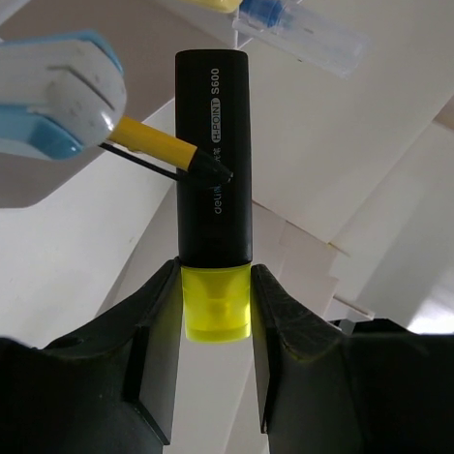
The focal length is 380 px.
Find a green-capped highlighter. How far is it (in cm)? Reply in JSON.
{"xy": [215, 226], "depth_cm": 13.1}
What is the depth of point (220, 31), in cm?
14.4
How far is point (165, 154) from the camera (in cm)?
9.0
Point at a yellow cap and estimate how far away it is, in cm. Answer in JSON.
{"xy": [217, 311], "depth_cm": 13.3}
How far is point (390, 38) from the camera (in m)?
0.42
